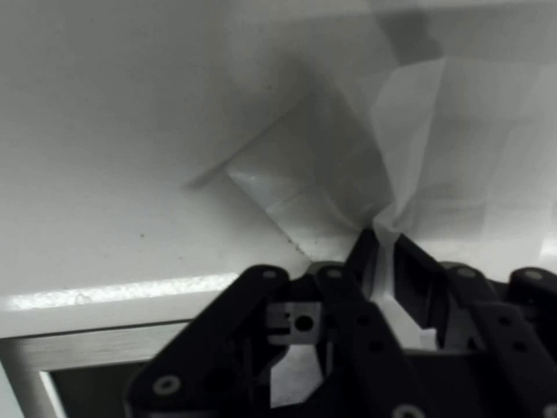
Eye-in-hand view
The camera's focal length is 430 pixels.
I need to know if the spot at pixel (232, 141) is closer than 70 mm to the camera. Return a boolean. Answer: false
What's the distance from my viewpoint to the thin white paper towel at pixel (494, 139) (mm)? Roughly is fine. Answer: Around 151 mm.
Distance of the spot at pixel (330, 259) from the lens (mm)? Roughly is fine. Answer: It's roughly 171 mm from the lens.
How far away from the viewer does the spot at pixel (450, 393) sit (mm)? Roughly is fine. Answer: That's 82 mm.
What's the range from the camera to the spot at pixel (341, 218) (mm)? Roughly is fine. Answer: The depth is 164 mm.
Depth estimate for the spot at pixel (145, 241), please. In mm, please. Roughly is fine. Answer: Roughly 171 mm.
Which is further into the scene, the spot at pixel (250, 23) or the spot at pixel (276, 212)? Answer: The spot at pixel (276, 212) sits farther back.
